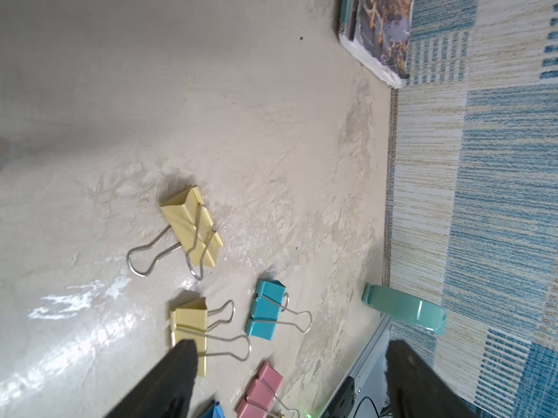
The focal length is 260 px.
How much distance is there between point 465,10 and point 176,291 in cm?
53.9

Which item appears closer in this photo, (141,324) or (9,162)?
(9,162)

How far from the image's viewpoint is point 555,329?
40.4 centimetres

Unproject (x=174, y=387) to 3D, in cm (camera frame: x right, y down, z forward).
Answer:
(-3.2, 5.1, 8.0)

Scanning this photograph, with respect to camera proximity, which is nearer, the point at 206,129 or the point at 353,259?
the point at 206,129

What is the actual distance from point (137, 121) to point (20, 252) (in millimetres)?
82

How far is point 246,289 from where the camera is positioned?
0.803 feet

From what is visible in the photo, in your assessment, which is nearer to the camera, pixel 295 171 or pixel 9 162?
pixel 9 162

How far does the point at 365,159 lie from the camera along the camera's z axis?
0.386m

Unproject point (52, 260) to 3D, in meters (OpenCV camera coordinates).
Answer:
(-0.115, 0.025, 0.139)

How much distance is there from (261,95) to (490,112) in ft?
1.312

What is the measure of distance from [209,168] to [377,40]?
0.278 metres

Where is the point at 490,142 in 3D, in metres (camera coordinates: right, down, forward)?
(0.348, -0.103, 0.400)

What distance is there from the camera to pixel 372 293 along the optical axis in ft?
1.492

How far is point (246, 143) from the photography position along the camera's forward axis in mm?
216

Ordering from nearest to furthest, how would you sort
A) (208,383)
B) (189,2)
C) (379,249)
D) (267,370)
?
(189,2)
(208,383)
(267,370)
(379,249)

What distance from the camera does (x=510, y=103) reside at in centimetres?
37.2

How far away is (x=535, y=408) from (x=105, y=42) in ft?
2.575

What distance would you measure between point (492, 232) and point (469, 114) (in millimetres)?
196

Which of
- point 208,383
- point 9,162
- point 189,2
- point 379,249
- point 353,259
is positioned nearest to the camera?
point 9,162

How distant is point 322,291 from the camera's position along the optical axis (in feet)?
1.171

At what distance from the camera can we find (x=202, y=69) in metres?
0.178

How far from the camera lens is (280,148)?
247 millimetres
